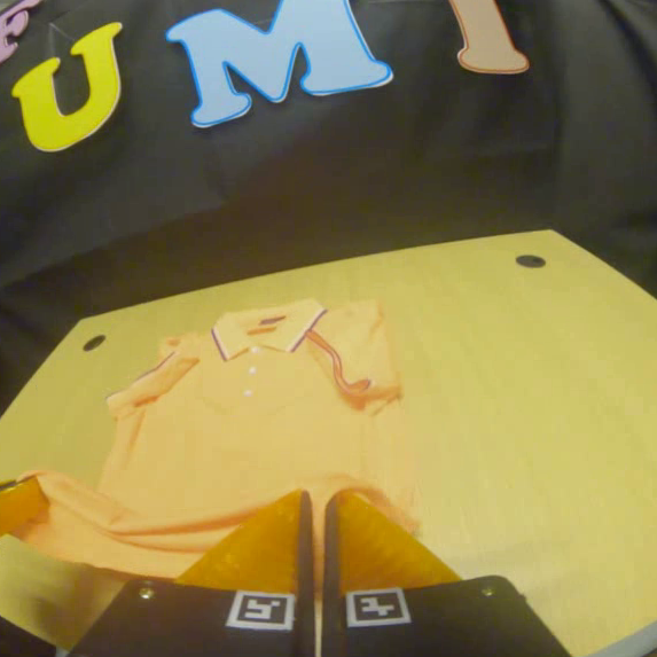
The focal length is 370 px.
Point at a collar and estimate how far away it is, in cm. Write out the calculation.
Pixel: (284, 322)
Opposite edges: (214, 339), (315, 322)
Span in pixels = √((315 - 214)² + (339 - 322)²) = 102 px
Actual span ≈ 15.6 cm
Depth = focal length · actual span / span in pixels = 370 · 15.6 / 102 = 56.6 cm
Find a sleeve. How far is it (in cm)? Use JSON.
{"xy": [157, 380], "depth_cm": 45.5}
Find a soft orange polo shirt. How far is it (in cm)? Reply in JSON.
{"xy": [259, 416], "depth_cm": 39.2}
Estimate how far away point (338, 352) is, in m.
0.444
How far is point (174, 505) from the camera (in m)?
0.305
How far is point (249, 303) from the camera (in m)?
0.636
